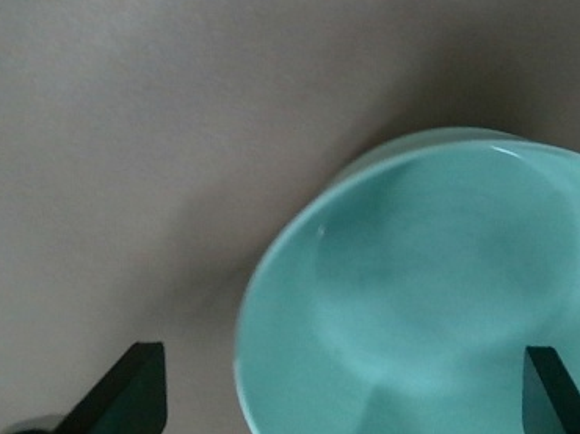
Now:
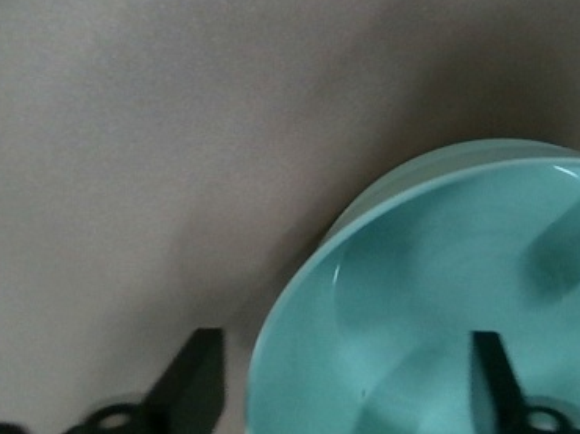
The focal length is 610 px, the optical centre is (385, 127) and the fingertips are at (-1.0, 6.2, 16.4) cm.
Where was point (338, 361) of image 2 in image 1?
[317, 323]
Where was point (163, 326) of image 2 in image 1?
[162, 289]
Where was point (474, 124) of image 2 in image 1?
[443, 111]
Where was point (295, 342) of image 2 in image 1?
[278, 303]
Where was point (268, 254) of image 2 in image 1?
[258, 223]
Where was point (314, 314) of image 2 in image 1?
[295, 278]
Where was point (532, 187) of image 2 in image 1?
[489, 169]
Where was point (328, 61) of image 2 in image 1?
[314, 55]
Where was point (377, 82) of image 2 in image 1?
[359, 73]
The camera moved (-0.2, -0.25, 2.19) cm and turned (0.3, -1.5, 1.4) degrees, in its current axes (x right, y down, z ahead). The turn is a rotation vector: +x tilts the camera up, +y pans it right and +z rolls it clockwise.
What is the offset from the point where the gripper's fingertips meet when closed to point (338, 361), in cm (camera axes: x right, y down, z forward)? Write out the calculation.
Match in image 1: (317, 323)
Lens distortion: small
Without the rotation = (317, 323) rotated by (-0.3, 1.5, -1.4) degrees = (338, 327)
Disparity in y = 327 - 361 = -34 px
Pixels from centre = 327 - 127 = 200 px
Depth = (focal length * move down - pixels from centre * move ahead) / disparity = (610 * (-0.25) - 200 * 2.19) / (-34) = (-152.5 - 438) / (-34) = -590.5 / (-34) = 17.4 cm
Right of the camera = (x - centre x) * depth / focal length = (338 - 385) * 17.4 / 610 = -1.3 cm
Down from the camera = (y - centre y) * depth / focal length = (361 - 127) * 17.4 / 610 = 6.7 cm
Offset = (right, down, depth) - fingertips = (-1.3, 6.7, 17.4) - (-1.0, 6.2, 16.4) = (-0.3, 0.5, 1.0) cm
Would closing now pinch that exact spot? maybe
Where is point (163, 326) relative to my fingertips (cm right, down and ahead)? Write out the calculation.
Match in image 1: (162, 289)
Lens distortion: small
Without the rotation = (162, 289) rotated by (-0.3, 1.5, -1.4) degrees = (184, 296)
Disparity in y = 296 - 326 = -30 px
Pixels from centre = 296 - 127 = 169 px
Depth = (focal length * move down - pixels from centre * move ahead) / disparity = (610 * (-0.25) - 169 * 2.19) / (-30) = (-152.5 - 370.11) / (-30) = -522.61 / (-30) = 17.4 cm
Right of the camera = (x - centre x) * depth / focal length = (163 - 385) * 17.4 / 610 = -6.3 cm
Down from the camera = (y - centre y) * depth / focal length = (326 - 127) * 17.4 / 610 = 5.7 cm
Offset = (right, down, depth) - fingertips = (-6.3, 5.7, 17.4) - (-1.0, 6.2, 16.4) = (-5.3, -0.5, 1.0) cm
Would closing now pinch that exact spot? no
